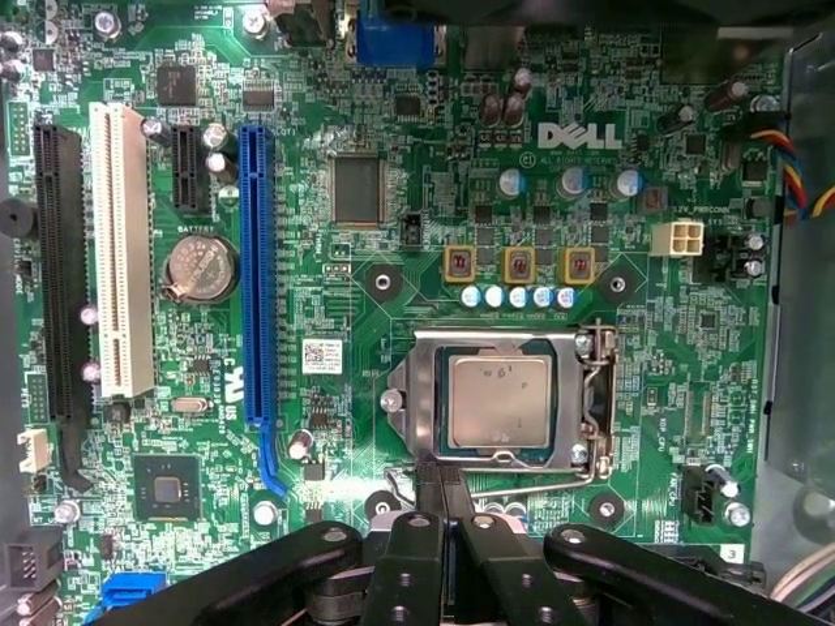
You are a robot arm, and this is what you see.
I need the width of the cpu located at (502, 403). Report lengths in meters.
About 0.032 meters.
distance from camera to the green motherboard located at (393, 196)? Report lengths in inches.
About 6.4 inches.
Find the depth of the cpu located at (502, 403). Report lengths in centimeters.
About 16.4 centimeters.
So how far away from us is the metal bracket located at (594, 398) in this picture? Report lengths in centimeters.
About 16.7 centimeters.
